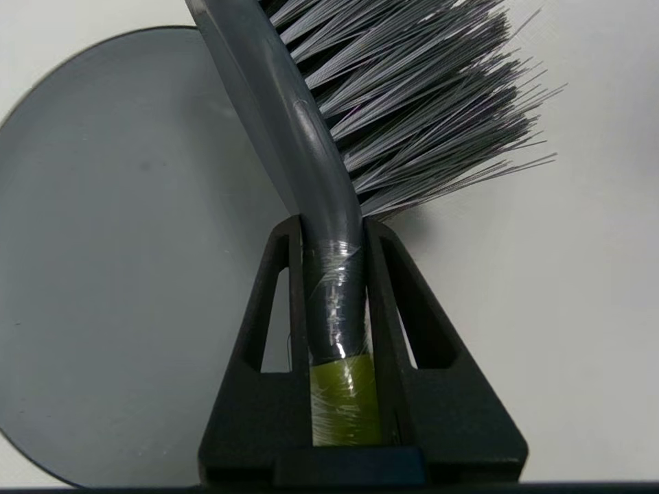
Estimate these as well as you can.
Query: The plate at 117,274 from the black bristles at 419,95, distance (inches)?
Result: 6.9
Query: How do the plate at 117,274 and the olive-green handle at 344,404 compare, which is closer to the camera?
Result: olive-green handle
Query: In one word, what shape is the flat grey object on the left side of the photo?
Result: Round
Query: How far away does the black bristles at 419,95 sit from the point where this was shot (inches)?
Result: 5.2
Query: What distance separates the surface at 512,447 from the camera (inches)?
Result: 2.7
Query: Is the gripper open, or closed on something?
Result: Closed on something
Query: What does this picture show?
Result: A black gripper holds a grey brush by its handle, above a white surface with a flat, round grey object on it.
